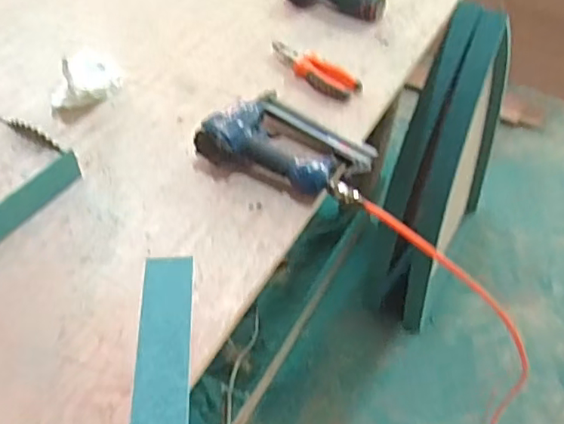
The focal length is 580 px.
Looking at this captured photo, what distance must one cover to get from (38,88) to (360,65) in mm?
536

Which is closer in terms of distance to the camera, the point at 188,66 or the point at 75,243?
the point at 75,243

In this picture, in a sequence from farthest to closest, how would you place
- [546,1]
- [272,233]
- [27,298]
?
1. [546,1]
2. [272,233]
3. [27,298]

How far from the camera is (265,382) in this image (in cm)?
134.4

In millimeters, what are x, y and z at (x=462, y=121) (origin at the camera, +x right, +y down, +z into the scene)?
(375, -188, 1209)

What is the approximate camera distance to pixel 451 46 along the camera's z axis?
45.49 inches

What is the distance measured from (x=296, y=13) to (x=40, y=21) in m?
0.47

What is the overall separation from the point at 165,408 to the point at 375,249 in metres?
1.12

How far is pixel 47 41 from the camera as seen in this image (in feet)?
3.32

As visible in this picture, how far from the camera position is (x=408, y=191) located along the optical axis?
131.7 cm

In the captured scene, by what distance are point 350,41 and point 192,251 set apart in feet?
1.67

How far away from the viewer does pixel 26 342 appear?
682 millimetres

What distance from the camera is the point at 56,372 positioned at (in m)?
0.66

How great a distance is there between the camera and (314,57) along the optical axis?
987 mm

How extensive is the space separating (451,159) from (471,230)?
66.4 cm

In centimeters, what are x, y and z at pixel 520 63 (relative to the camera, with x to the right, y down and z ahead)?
(96.1, -59.9, 234.2)

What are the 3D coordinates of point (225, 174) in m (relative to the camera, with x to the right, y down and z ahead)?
(-0.083, -0.055, 0.852)

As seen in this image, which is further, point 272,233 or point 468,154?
point 468,154

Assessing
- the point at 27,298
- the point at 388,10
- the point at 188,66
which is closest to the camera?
the point at 27,298

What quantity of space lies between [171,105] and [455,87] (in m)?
0.59

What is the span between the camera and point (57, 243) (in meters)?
0.76

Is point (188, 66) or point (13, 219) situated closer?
point (13, 219)

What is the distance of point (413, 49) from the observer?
3.401 ft
